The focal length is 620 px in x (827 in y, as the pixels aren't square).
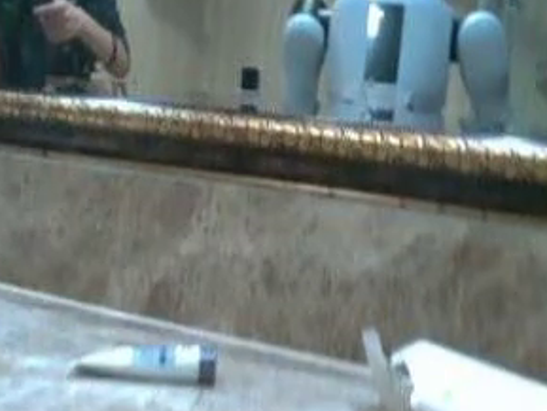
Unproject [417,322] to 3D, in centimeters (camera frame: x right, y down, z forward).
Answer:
(13.8, 8.5, 59.0)

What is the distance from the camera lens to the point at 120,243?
2.281 ft

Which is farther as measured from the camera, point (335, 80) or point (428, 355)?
point (335, 80)

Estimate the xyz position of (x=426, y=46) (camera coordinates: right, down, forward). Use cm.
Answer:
(34.5, -26.6, 140.4)

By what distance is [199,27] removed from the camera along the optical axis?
325.8cm

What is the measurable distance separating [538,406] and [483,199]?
0.187 m

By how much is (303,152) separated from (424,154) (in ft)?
0.389

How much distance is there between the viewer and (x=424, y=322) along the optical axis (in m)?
0.588

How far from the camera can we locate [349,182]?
0.614 meters

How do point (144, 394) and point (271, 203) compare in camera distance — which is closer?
point (144, 394)

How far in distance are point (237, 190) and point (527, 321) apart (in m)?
0.299

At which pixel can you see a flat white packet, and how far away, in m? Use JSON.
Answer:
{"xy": [489, 402], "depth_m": 0.434}

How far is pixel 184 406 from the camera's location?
45.9 centimetres

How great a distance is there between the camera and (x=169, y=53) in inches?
120.37

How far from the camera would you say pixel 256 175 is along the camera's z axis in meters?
0.646

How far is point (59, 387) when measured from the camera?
0.458 metres

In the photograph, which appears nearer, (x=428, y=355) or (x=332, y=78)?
(x=428, y=355)

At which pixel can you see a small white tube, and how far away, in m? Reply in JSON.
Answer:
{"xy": [146, 364], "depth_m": 0.491}

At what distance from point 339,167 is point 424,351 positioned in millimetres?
174
